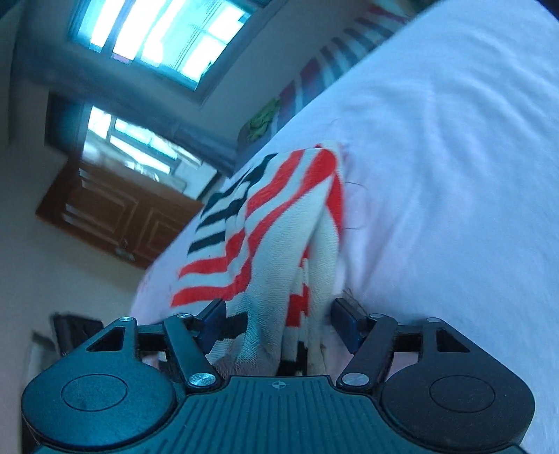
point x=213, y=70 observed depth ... 1466 mm.
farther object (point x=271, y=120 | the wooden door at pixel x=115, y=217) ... The wooden door at pixel x=115, y=217.
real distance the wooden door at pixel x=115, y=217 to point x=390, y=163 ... 2493 mm.
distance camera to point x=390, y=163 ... 156 mm.
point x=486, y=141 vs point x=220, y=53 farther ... Point x=220, y=53.
